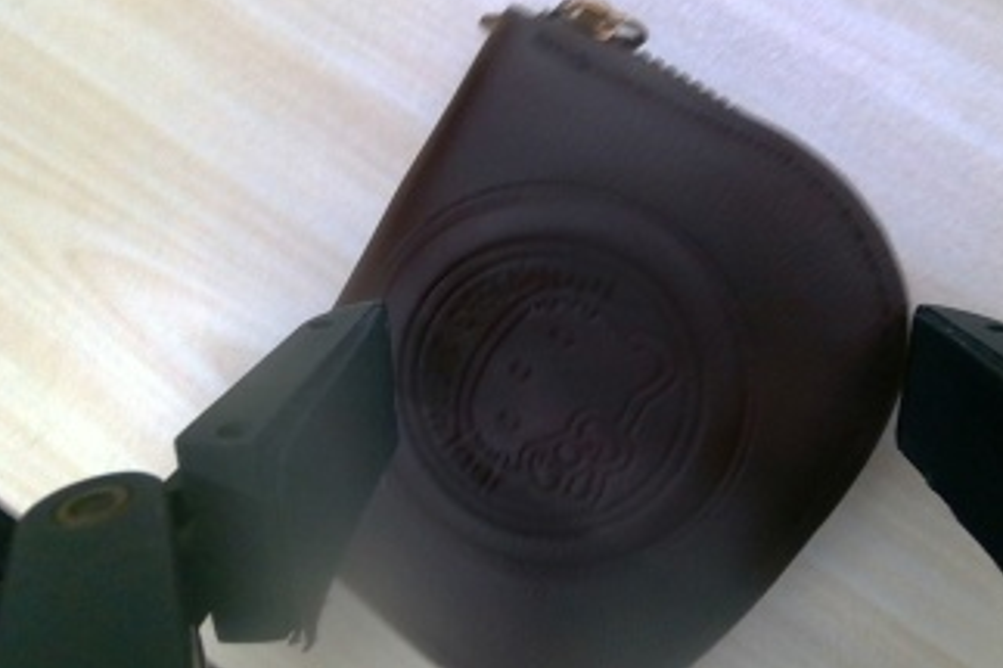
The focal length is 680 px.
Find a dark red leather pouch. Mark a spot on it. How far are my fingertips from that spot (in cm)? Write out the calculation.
Where the fingertips would meet: pixel (639, 337), depth ≈ 11.2 cm
Dark red leather pouch: pixel (628, 268), depth ≈ 10.2 cm
Ahead = object depth − fingertip depth = 10.2 − 11.2 = -1.0 cm
Right of the fingertips ≈ -0.2 cm
Down from the fingertips ≈ -1.1 cm
Distance = √(ahead² + right² + down²) = √((-1.0)² + (-0.2)² + (-1.1)²) = 1.5 cm
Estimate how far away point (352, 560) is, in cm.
12.0
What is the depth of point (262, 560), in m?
0.06
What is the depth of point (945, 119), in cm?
11.5
